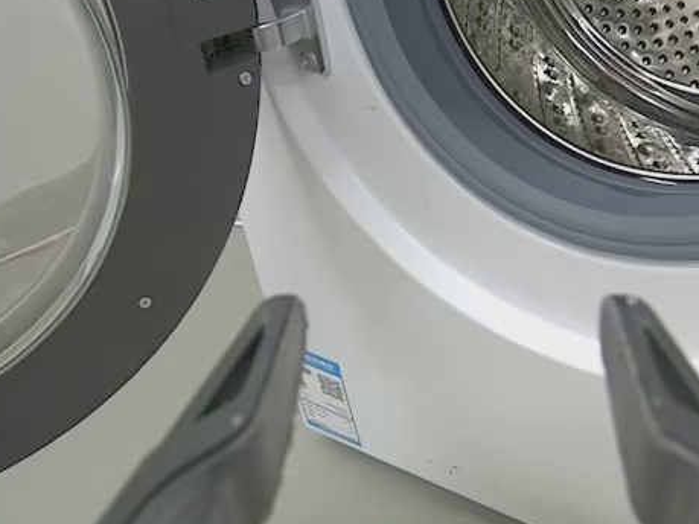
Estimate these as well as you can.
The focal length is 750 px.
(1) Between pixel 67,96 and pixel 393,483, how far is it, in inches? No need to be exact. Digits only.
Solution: 19
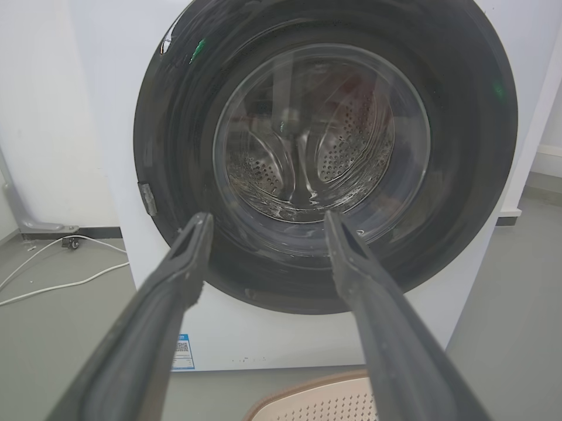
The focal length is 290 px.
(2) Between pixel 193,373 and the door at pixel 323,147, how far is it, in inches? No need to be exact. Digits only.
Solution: 22
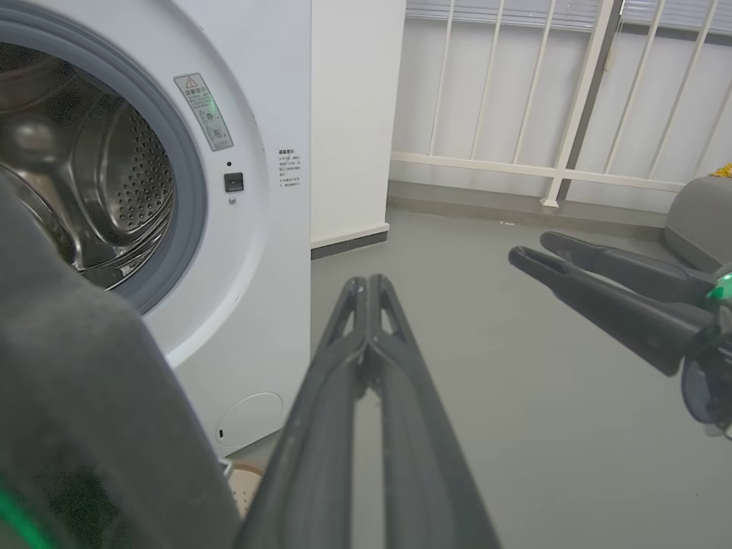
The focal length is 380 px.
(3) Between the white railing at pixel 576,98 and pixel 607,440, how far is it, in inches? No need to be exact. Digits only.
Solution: 52
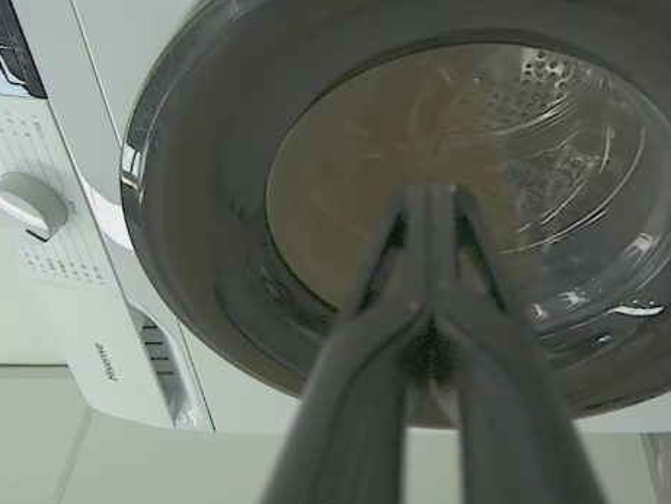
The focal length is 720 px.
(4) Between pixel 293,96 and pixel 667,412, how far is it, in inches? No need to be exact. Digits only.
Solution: 20
